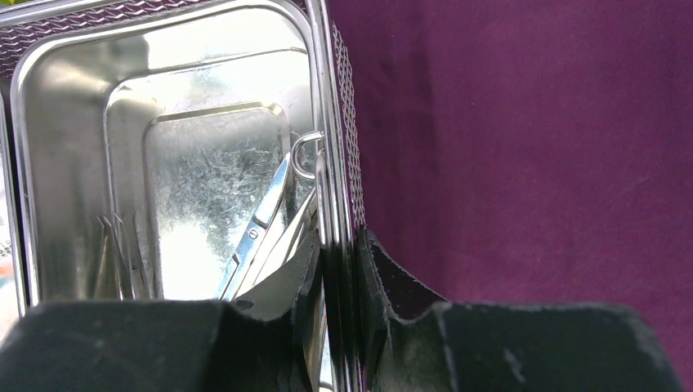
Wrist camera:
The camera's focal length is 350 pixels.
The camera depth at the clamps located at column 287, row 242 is 0.185 meters.
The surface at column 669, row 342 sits 0.159 meters from the camera.
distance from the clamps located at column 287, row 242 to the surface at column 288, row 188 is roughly 0.028 meters
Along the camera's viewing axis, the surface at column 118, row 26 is 0.170 meters out.
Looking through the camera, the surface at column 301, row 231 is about 0.183 meters away.
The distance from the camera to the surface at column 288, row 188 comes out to 0.185 meters.
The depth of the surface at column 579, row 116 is 0.163 meters.
